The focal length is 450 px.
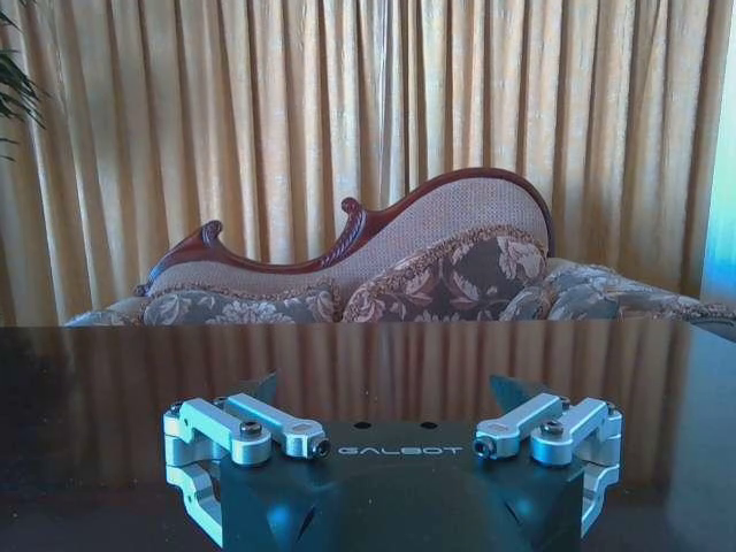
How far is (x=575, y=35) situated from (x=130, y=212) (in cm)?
242.5

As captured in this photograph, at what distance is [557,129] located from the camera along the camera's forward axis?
7.435 feet

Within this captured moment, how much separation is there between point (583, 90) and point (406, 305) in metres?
1.56

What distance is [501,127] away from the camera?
2.27 metres

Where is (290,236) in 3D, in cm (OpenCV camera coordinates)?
(-37.9, -21.9, 234.0)

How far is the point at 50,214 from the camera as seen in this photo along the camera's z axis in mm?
2328

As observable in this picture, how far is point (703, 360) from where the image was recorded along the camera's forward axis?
489 mm

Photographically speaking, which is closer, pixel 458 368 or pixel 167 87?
pixel 458 368

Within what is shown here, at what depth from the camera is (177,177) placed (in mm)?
2320

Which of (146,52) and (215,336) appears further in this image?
(146,52)

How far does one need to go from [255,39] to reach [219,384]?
2187 millimetres

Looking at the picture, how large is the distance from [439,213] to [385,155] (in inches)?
26.00

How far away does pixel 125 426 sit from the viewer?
375 millimetres

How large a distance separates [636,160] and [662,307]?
5.293ft

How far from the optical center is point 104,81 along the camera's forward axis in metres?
2.22

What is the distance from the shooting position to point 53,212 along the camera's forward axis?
7.646 feet

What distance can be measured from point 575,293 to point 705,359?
66.0 centimetres

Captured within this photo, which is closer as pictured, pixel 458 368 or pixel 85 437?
pixel 85 437

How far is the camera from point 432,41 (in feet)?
7.20

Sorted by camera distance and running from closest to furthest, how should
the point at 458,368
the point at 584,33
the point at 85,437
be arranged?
the point at 85,437 → the point at 458,368 → the point at 584,33

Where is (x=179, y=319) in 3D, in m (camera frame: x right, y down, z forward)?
(-0.635, 0.141, 1.553)

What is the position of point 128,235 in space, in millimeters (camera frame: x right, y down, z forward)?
(-1254, -231, 2385)

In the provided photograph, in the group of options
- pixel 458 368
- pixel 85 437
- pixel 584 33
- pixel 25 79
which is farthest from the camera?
pixel 584 33
